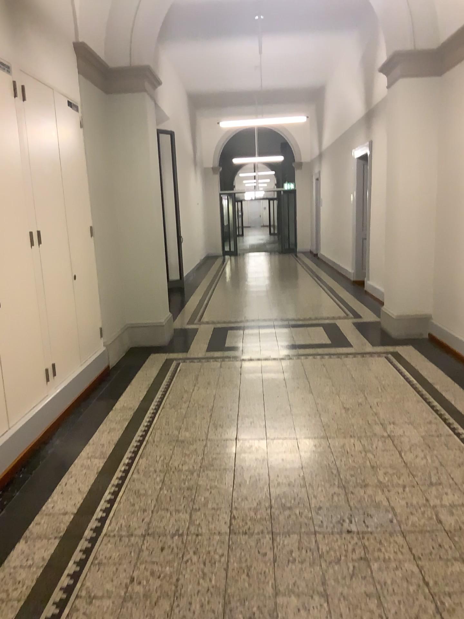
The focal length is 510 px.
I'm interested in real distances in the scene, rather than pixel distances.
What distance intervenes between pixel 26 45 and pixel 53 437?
270 cm

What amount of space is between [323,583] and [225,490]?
84 centimetres

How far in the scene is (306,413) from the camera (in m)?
3.88

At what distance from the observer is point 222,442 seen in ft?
11.3

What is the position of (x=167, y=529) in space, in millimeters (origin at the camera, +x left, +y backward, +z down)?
(313, -2502, 1105)

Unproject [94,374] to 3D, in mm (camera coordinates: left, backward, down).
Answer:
(1295, -4863, 682)

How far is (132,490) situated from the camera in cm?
287

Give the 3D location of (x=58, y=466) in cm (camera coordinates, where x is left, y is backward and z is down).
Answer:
(107, -318, 102)

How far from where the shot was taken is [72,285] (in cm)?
435

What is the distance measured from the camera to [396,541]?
2.36m

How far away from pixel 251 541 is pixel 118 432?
61.0 inches

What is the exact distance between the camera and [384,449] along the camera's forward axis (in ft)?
10.6

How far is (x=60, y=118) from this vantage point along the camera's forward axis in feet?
13.5

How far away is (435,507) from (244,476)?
103 cm

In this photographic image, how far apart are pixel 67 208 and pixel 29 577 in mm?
2876

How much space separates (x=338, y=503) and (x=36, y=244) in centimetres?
257

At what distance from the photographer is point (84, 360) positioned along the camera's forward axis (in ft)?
15.1

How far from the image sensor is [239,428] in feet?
12.0
